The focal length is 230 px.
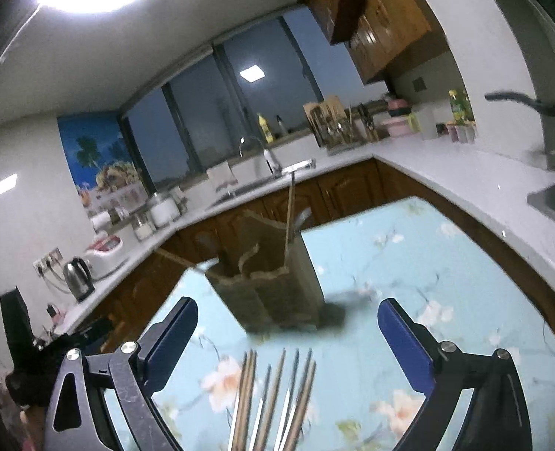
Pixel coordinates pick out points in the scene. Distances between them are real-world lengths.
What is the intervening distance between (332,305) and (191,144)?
6.543 ft

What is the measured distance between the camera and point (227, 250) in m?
0.324

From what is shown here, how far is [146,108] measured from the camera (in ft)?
5.916

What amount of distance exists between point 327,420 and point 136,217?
1.888 m

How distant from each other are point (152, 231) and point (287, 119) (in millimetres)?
1389

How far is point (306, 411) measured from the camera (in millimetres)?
175

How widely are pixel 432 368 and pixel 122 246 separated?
1.402 m

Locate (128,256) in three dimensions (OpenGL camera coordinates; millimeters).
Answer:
(-972, -192, -1241)

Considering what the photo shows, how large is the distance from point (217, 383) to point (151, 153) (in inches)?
90.67

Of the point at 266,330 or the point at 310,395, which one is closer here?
the point at 310,395

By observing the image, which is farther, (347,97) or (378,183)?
(347,97)

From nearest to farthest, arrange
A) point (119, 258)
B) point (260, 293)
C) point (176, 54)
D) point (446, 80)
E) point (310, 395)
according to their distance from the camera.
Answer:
point (310, 395) < point (260, 293) < point (446, 80) < point (119, 258) < point (176, 54)

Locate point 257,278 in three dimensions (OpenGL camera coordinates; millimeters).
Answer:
(-25, -65, -272)

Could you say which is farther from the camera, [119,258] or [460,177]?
[119,258]

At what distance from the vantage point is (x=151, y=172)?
204.3 centimetres

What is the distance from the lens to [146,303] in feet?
3.343

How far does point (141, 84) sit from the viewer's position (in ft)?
5.212

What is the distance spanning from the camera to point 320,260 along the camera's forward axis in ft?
1.444

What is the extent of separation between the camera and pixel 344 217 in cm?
121.5

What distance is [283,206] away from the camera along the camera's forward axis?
4.197 ft

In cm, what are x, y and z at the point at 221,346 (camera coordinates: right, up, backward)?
(-9.1, -19.3, -31.8)

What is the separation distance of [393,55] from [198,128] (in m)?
1.659

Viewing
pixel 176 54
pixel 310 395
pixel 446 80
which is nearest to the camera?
pixel 310 395
